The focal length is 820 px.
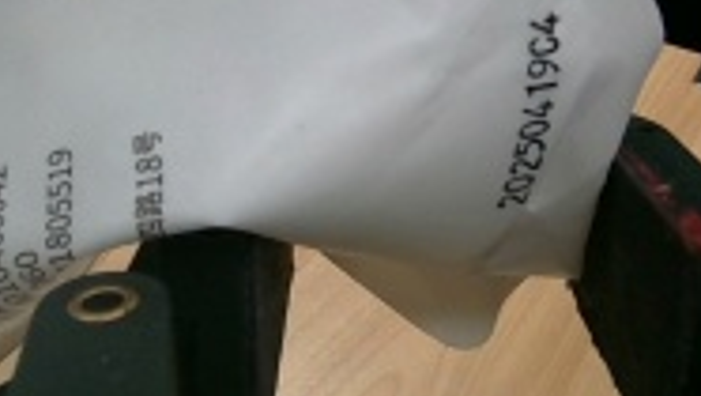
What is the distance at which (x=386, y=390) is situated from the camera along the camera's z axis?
0.239 meters

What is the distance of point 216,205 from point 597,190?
0.129ft

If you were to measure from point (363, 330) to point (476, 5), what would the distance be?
0.651 feet

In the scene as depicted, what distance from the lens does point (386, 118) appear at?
0.217ft

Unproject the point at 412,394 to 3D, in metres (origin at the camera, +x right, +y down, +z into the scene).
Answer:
(0.018, 0.055, 0.239)

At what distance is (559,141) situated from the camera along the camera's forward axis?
0.073 metres

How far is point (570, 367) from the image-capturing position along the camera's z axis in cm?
25.1

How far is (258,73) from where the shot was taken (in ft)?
0.220

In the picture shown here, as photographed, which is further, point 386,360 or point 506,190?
point 386,360

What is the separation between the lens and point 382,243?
7.4 centimetres

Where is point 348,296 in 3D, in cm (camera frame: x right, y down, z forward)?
(-0.1, 3.1, 26.7)

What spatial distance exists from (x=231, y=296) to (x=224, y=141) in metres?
0.014

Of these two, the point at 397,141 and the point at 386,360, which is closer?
the point at 397,141

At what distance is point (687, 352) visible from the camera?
0.234 ft

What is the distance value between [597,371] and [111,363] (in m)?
0.216

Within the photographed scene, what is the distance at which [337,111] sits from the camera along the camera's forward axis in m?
0.066

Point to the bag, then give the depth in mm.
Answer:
(307, 13), 67 mm
